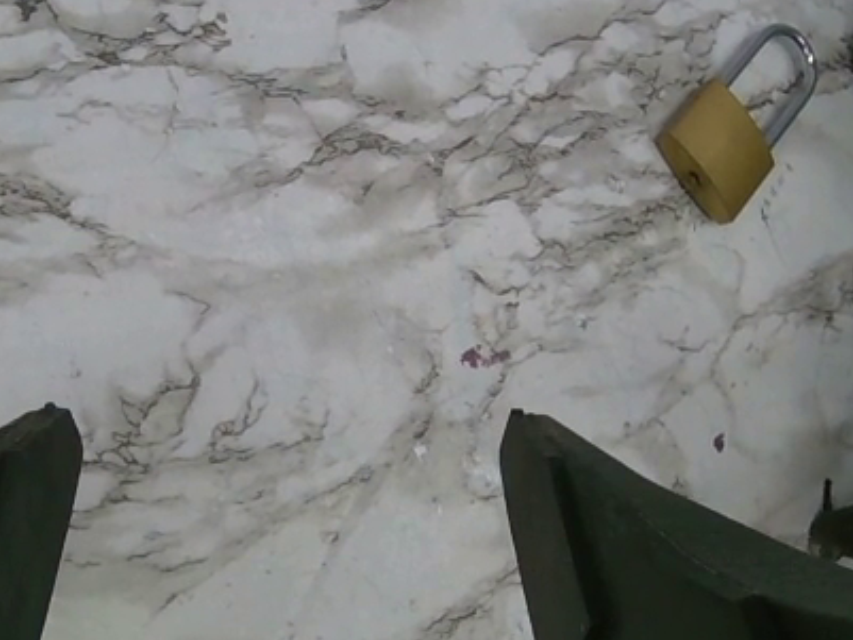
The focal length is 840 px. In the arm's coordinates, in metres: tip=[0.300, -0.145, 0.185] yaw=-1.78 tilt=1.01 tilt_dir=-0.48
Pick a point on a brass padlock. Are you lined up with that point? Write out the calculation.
Brass padlock: pixel (713, 145)
Spot straight below the gripper: (126, 411)
Error right in the picture ≈ 0.270 m
Error up in the picture ≈ 0.124 m
Picture right, in the arm's axes = (cos(yaw), sin(yaw)) = (cos(-1.78), sin(-1.78)) = (-0.208, -0.978)
Picture up, in the arm's axes = (-sin(yaw), cos(yaw)) = (0.978, -0.208)
Move = error right × picture right + error up × picture up = 0.270 × (-0.208, -0.978) + 0.124 × (0.978, -0.208) = (0.065, -0.290) m
Target = tip + move = (0.300, -0.145) + (0.065, -0.290) = (0.365, -0.435) m
Length of the move = √(0.065² + (-0.290)²) = 0.297 m
Lined up (within 0.02 m)? 0.297 ≥ 0.02, so no
